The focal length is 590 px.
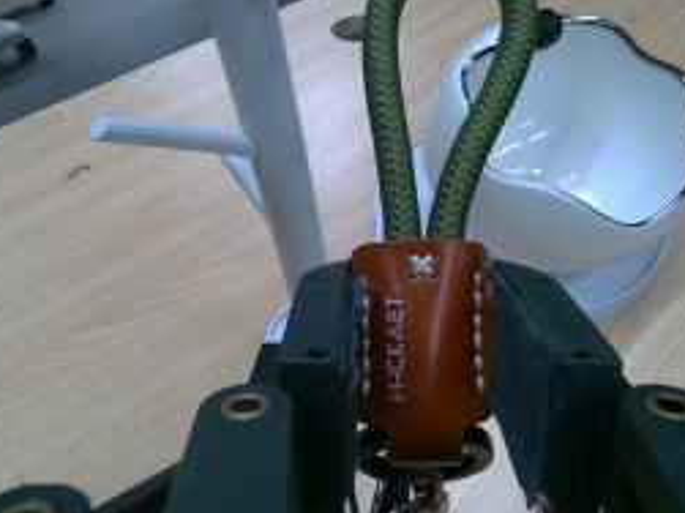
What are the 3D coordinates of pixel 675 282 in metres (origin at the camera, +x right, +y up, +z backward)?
(0.181, -0.014, -0.314)

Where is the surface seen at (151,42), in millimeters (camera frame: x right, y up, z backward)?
(-551, 618, -1751)

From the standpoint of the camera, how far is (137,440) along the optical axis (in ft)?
0.907

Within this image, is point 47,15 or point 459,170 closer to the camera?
point 459,170

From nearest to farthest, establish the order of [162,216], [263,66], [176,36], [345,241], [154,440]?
[263,66] < [154,440] < [345,241] < [162,216] < [176,36]

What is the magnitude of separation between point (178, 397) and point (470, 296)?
0.227 metres

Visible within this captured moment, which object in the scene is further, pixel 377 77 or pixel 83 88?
pixel 83 88

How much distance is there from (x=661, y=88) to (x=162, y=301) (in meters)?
0.284

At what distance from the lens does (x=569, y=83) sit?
316 mm

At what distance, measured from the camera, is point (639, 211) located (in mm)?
275

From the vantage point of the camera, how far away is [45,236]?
37.9 centimetres

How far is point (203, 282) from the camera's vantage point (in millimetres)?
342

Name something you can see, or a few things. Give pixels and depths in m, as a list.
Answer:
- white bowl (588, 143): 0.308 m
- white peg stand (255, 129): 0.193 m

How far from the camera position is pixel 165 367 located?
0.304 meters

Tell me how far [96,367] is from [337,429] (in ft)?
0.873

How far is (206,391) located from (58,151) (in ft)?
0.819

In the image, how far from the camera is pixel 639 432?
0.064m

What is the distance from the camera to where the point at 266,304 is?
0.326 metres
